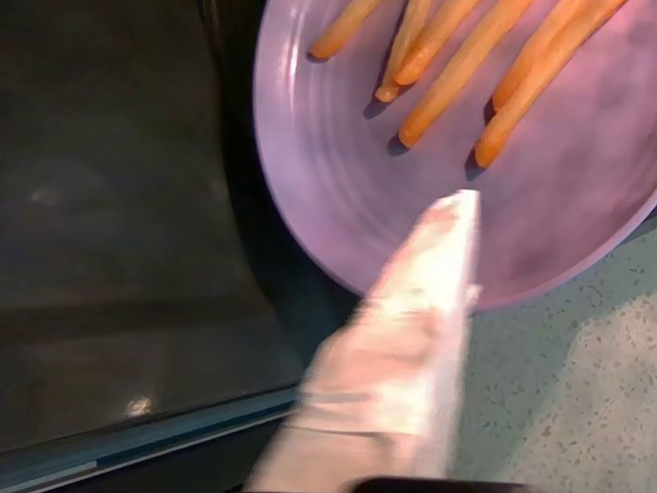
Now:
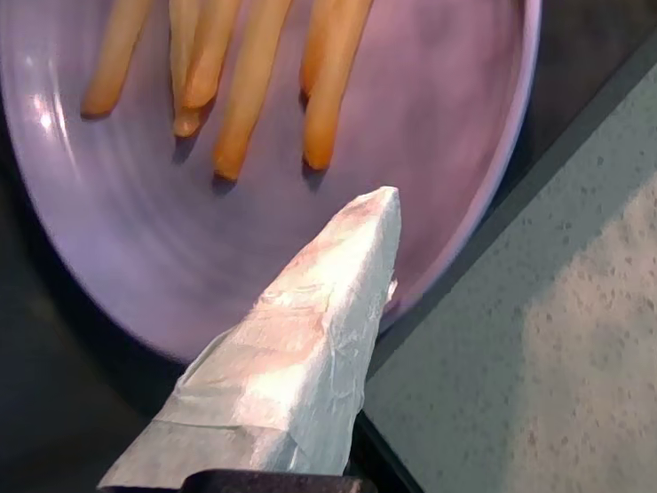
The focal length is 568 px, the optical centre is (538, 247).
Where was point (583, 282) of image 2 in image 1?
[637, 321]
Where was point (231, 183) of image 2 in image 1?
[404, 149]
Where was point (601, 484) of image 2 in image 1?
[591, 489]
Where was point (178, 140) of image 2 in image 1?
[373, 101]
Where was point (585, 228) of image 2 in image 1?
[656, 279]
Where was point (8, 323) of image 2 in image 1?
[192, 189]
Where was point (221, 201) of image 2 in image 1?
[391, 159]
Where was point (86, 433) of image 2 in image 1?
[222, 294]
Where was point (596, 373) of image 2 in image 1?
[621, 398]
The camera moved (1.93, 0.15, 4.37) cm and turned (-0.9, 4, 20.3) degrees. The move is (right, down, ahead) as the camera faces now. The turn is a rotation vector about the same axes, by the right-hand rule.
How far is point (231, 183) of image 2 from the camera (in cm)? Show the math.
Match in image 1: (404, 149)
Lens distortion: small
Without the rotation = (404, 149) rotated by (0.9, -4, -20.3) degrees = (334, 199)
Disparity in x = 334 - 231 = 103 px
Pixels from centre = 334 - 538 = -204 px
Depth = (focal length * move right - pixels from centre * move ahead) / disparity = (568 * 1.93 - (-204) * 4.37) / 103 = (1096.24 - (-891.48)) / 103 = 1987.72 / 103 = 19.3 cm
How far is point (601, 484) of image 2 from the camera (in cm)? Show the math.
Match in image 1: (591, 489)
Lens distortion: small
Without the rotation = (591, 489) rotated by (0.9, -4, -20.3) degrees = (630, 451)
Disparity in y = 451 - 484 = -33 px
Pixels from centre = 451 - 247 = 204 px
Depth = (focal length * move down - pixels from centre * move ahead) / disparity = (568 * 0.15 - 204 * 4.37) / (-33) = (85.2 - 891.48) / (-33) = -806.28 / (-33) = 24.4 cm
